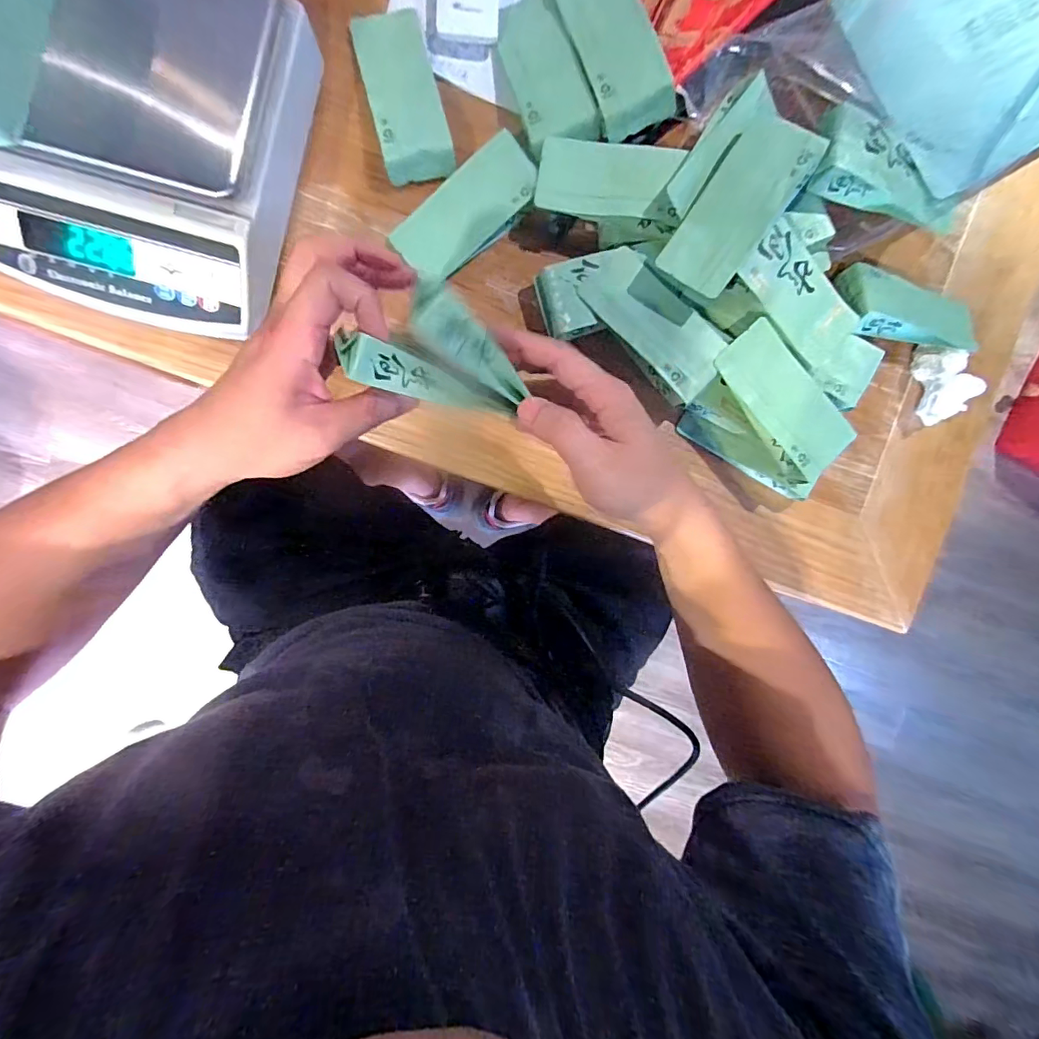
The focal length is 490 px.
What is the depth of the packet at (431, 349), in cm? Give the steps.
Endpoints: (336, 358), (508, 359)
Physical size ~ 9.6 cm
Size in the image = sqrt((508 - 336)**2 + (359 - 358)**2) = 172 px
Depth = focal length * physical size / size in the image = 490 * 9.6 / 172 = 27.3 cm
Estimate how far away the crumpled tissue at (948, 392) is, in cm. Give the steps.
Endpoints: (931, 348), (931, 427)
Physical size ~ 7.4 cm
Size in the image = 427 - 348 = 79 px
Depth = focal length * physical size / size in the image = 490 * 7.4 / 79 = 45.9 cm
